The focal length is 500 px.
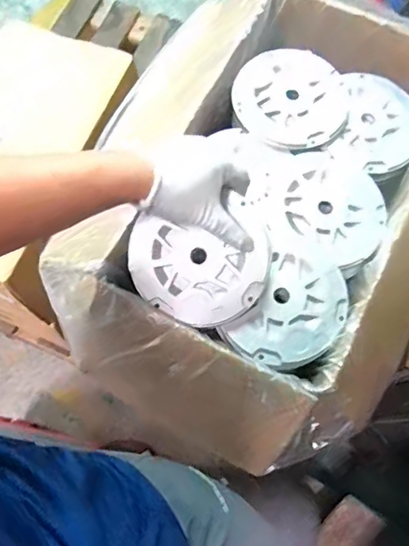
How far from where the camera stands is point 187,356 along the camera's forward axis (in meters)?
0.479

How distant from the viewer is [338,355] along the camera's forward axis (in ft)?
1.567

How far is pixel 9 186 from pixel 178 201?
0.139m

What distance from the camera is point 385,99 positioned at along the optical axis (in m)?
0.620

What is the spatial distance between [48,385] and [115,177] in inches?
37.98

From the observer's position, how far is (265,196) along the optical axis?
0.548 m

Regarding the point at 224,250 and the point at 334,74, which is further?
the point at 334,74

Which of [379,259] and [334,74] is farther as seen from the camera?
[334,74]

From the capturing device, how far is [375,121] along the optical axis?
60.5 centimetres

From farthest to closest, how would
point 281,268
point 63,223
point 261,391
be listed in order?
point 281,268 > point 261,391 > point 63,223

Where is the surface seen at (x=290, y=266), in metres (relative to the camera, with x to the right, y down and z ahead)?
(0.090, -0.007, 0.523)

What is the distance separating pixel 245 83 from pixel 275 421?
1.266ft

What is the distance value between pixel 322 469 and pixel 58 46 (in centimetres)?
94.4

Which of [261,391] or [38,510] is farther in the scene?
[261,391]

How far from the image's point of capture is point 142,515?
1.481 ft

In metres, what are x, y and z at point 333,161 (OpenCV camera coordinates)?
(0.148, -0.127, 0.576)

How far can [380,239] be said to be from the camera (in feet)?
1.792

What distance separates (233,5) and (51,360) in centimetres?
91.8

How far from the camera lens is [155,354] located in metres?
0.489

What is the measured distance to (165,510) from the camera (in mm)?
469

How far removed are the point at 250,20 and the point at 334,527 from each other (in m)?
0.731

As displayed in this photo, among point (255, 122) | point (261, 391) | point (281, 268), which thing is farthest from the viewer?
point (255, 122)

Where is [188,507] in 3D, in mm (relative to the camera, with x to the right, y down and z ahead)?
(-16, 232, 487)
